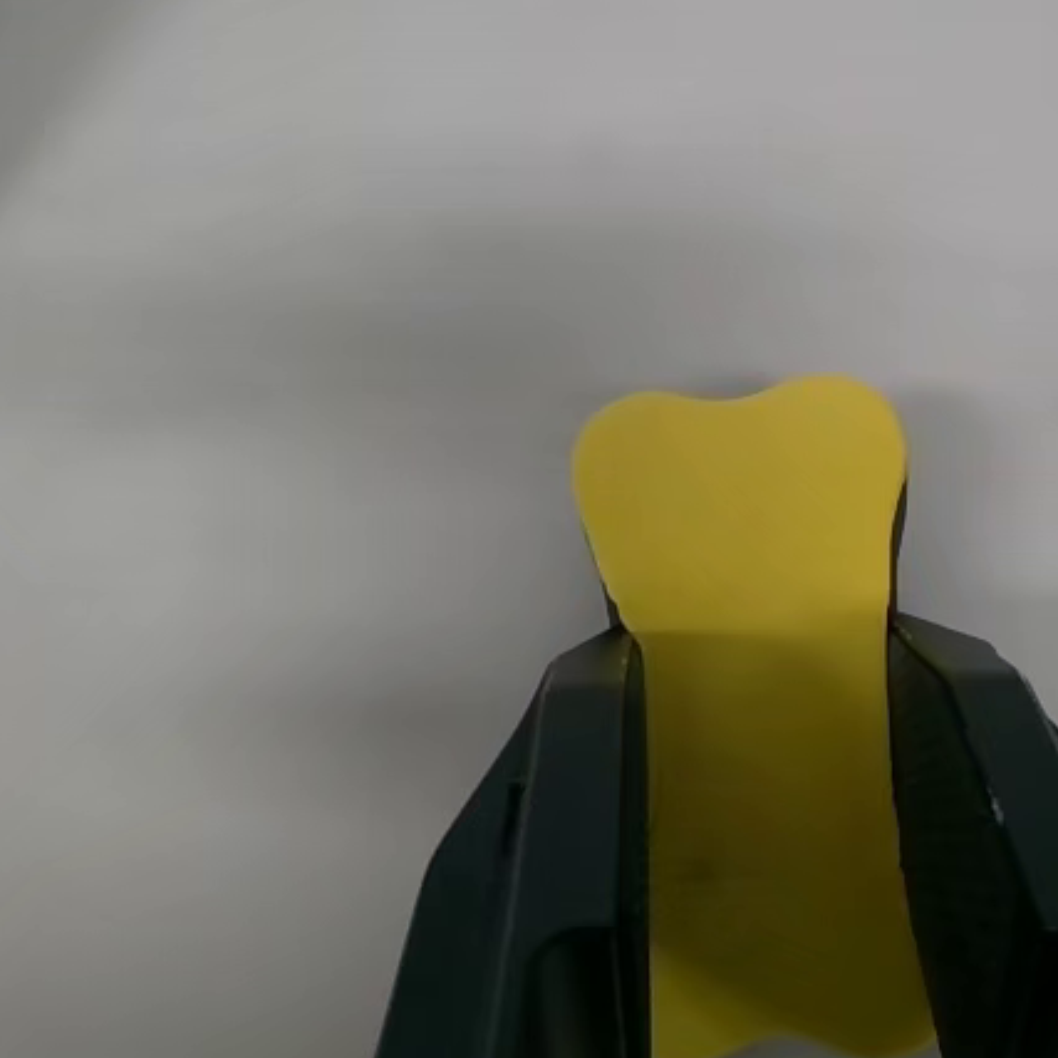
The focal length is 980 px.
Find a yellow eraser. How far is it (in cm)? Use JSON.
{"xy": [742, 506], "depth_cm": 9.4}
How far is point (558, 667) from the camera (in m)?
0.082
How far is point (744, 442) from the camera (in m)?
0.096
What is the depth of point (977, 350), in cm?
11.4
